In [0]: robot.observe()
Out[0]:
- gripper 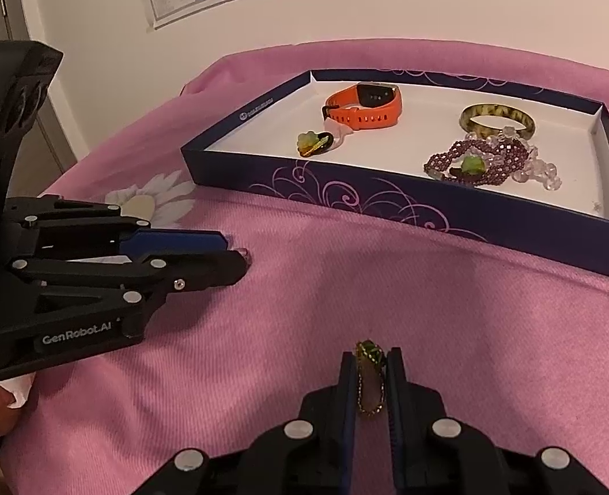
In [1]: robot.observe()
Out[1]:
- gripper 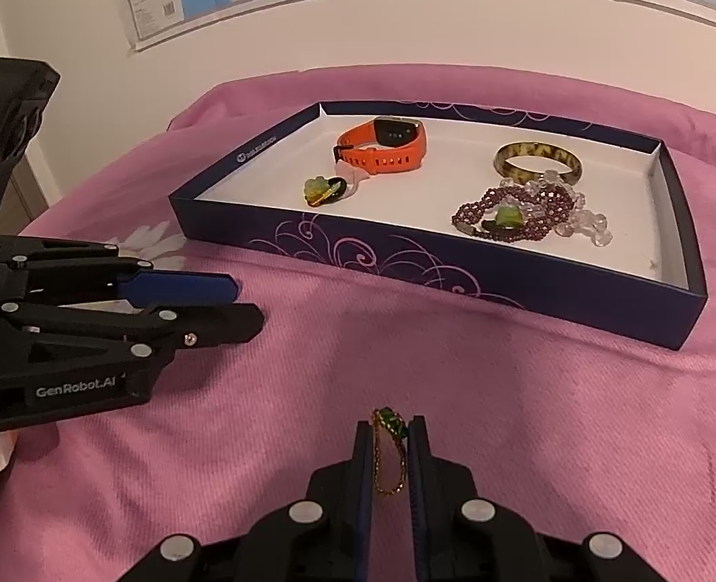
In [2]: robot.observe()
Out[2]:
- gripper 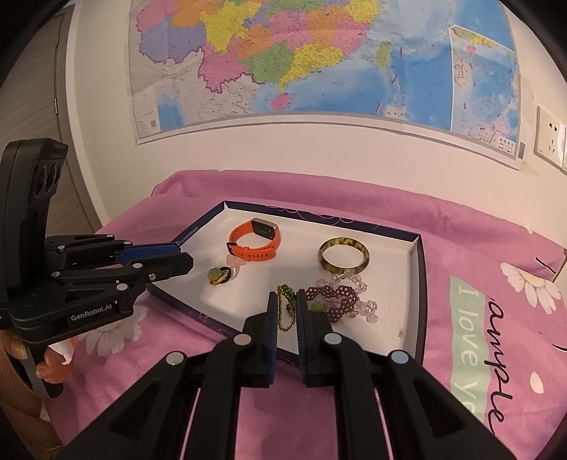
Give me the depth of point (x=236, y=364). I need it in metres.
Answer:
Its depth is about 0.064 m.
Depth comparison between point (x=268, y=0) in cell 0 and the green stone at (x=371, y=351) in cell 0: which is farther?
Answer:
Point (x=268, y=0) in cell 0 is further away.
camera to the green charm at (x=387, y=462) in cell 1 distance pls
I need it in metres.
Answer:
I'd estimate 0.124 m.
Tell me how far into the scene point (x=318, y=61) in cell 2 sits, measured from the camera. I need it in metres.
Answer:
Roughly 0.242 m.
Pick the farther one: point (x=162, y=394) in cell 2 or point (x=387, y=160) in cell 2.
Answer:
I'd go with point (x=387, y=160) in cell 2.
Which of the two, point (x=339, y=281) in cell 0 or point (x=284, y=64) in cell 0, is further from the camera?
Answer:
Point (x=284, y=64) in cell 0 is further.
